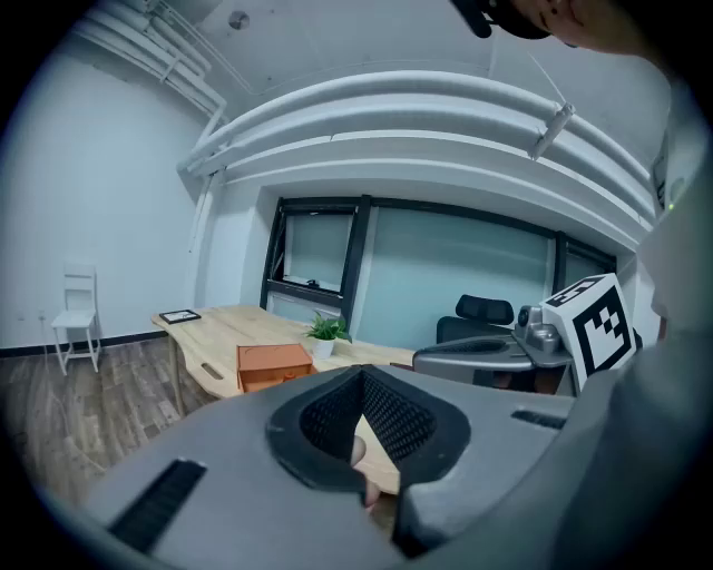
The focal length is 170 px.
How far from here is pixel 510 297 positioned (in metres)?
1.056

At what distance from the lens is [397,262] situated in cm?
131.8

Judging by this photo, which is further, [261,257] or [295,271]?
[295,271]

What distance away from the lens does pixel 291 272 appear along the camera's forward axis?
1.723 meters

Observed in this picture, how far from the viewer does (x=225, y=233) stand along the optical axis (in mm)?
1442

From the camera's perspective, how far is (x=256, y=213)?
1.335 m

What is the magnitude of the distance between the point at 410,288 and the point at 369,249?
46.2 cm

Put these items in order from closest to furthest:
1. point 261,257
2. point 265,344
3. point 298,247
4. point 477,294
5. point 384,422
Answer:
point 384,422, point 265,344, point 477,294, point 261,257, point 298,247

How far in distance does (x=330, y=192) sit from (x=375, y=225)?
0.493 metres

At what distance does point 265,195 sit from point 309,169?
535 millimetres

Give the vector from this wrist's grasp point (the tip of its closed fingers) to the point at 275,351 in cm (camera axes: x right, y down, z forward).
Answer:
(-30.8, 18.9, 44.7)

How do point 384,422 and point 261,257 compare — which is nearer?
point 384,422

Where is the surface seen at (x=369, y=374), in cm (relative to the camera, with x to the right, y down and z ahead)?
(0.7, 5.6, 9.8)

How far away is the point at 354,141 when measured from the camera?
3.066 ft

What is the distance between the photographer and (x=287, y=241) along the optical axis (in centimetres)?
167.7

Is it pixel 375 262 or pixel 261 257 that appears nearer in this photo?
pixel 375 262

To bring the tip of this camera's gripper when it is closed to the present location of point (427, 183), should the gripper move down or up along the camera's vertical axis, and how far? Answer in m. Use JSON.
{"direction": "up", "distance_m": 0.708}

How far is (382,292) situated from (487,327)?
78.9cm

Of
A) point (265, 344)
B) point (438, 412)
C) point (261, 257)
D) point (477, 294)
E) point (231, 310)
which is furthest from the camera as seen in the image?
point (261, 257)

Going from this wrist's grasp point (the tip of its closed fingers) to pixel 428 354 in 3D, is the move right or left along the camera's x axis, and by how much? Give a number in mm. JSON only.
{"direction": "right", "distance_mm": 58}

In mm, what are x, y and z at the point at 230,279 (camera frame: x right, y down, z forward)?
(-1224, -49, 1390)

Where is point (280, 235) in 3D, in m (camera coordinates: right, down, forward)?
(-0.796, -0.511, 1.603)

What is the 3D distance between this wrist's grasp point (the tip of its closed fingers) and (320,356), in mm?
667

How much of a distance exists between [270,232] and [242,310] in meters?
0.841

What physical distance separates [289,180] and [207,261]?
4.338 feet

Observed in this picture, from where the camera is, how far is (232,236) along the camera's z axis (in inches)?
55.21

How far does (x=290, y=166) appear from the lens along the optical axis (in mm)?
1243
